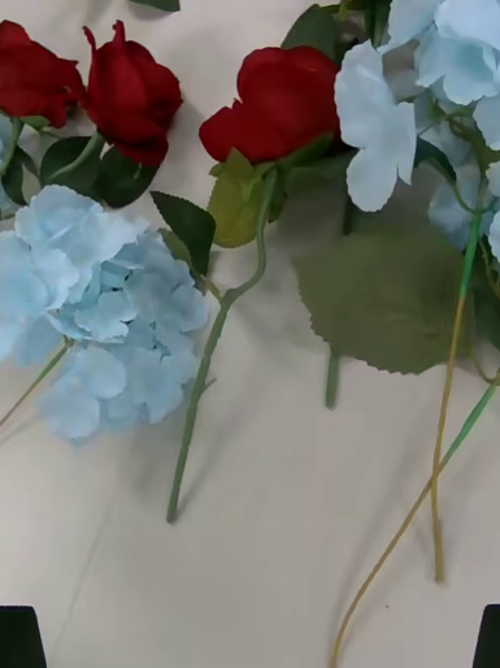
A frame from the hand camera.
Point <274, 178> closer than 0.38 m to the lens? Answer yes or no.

Yes

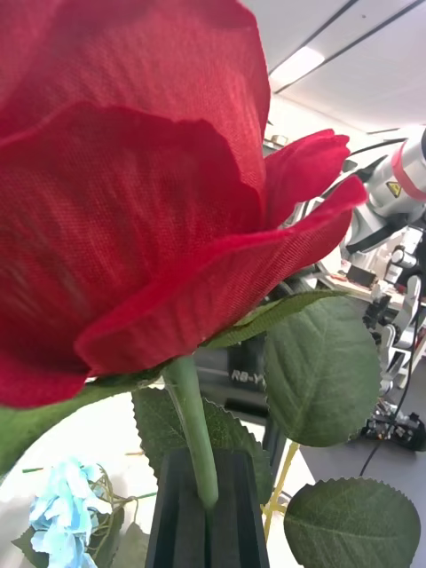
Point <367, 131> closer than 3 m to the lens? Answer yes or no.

No

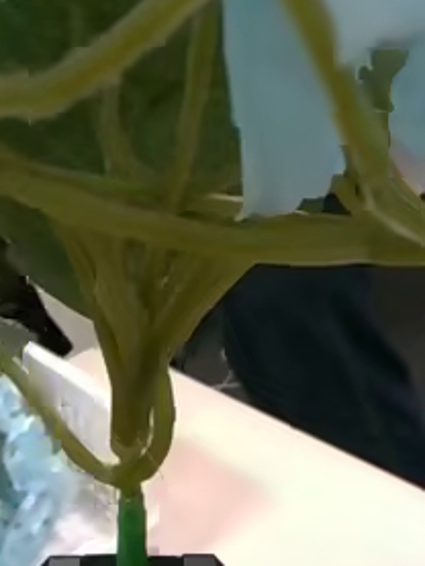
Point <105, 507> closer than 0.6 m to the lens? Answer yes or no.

No

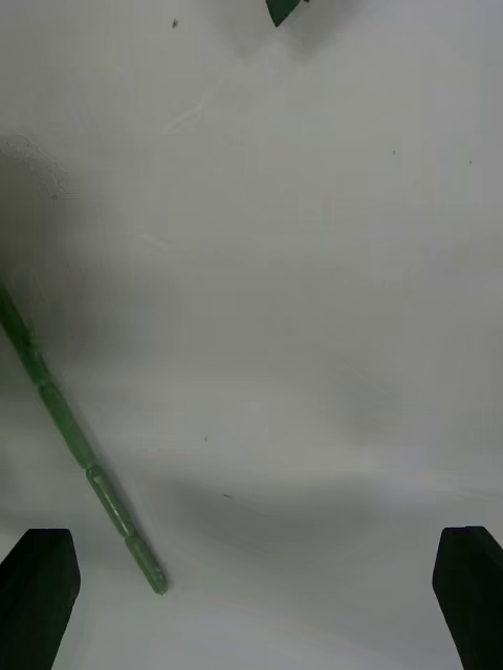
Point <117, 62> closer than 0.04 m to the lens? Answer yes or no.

No

